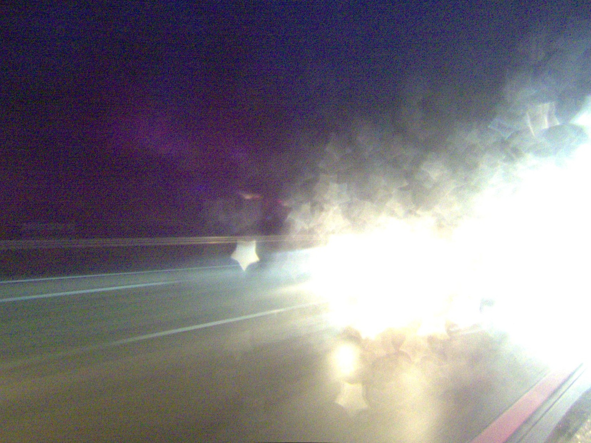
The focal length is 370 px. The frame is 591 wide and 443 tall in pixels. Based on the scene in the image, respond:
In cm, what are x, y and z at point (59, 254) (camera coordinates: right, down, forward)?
(-808, 108, 1256)

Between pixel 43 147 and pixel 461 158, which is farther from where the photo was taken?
pixel 461 158

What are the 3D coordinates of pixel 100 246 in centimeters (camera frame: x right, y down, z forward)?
(-712, 86, 1333)

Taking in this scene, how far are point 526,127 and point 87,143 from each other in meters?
70.4

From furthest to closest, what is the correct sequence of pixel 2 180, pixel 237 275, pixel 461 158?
1. pixel 461 158
2. pixel 2 180
3. pixel 237 275

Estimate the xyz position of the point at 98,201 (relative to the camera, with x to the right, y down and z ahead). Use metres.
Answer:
(-11.71, -1.12, 21.71)

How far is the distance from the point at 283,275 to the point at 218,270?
2124mm

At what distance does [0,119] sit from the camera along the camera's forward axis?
55.5ft

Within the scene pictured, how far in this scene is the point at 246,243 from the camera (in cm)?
2046

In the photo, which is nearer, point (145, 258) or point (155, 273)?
point (155, 273)

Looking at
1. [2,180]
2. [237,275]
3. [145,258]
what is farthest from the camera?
[2,180]

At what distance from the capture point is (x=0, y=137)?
17.1m

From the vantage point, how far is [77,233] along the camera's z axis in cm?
1292

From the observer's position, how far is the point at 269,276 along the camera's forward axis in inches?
373

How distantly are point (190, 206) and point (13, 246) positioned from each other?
79.6 feet

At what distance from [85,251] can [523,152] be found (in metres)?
57.8

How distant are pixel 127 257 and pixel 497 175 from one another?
48.2 meters

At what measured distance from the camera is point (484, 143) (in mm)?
44570

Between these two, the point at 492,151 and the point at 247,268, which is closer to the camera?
the point at 247,268

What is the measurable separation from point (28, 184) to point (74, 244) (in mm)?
7652

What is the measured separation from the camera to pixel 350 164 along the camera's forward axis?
41.4m

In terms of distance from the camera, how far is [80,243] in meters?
13.0

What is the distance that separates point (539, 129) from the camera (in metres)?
63.9
